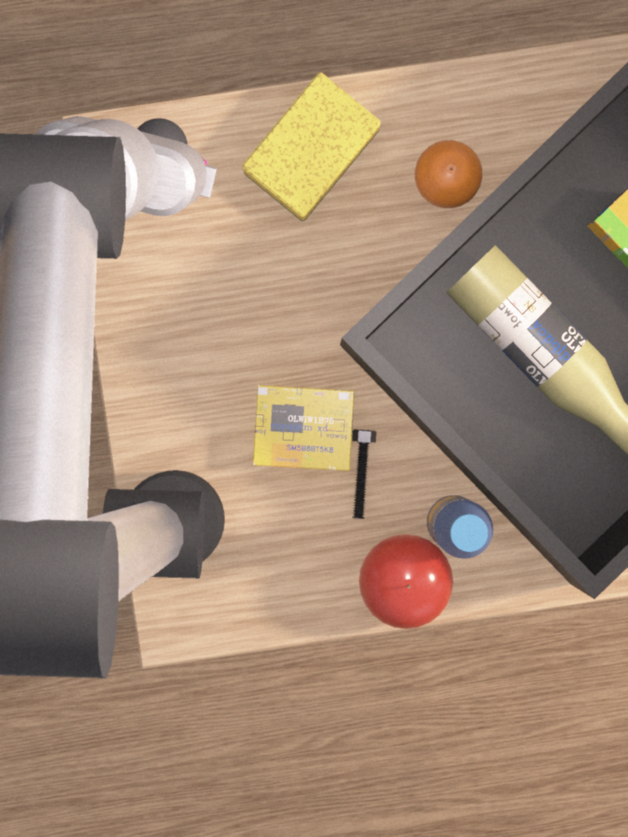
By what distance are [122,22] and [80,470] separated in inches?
58.81

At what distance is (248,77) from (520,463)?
0.896 m

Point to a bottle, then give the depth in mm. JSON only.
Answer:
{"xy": [459, 526], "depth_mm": 1255}

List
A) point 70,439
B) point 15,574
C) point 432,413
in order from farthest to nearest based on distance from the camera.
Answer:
point 432,413 → point 70,439 → point 15,574

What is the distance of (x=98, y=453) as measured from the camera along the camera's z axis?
2085 mm

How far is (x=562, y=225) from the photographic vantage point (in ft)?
4.584

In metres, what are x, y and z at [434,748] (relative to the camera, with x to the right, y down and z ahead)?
(0.162, 0.443, 2.082)

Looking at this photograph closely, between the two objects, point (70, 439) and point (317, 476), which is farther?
point (317, 476)

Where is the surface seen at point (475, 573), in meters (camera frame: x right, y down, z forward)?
(0.146, 0.140, 1.399)

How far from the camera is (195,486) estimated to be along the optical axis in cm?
136.5

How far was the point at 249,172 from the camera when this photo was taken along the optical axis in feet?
4.485

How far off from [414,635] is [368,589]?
0.764 m

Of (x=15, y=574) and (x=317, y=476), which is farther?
(x=317, y=476)

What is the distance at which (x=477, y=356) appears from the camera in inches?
54.99

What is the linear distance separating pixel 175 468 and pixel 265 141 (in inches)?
11.90

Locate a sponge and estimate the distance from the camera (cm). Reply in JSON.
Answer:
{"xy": [311, 146], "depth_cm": 136.6}

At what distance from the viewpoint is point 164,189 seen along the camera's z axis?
1006mm

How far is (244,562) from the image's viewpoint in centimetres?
139.9

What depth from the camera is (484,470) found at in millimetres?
1279
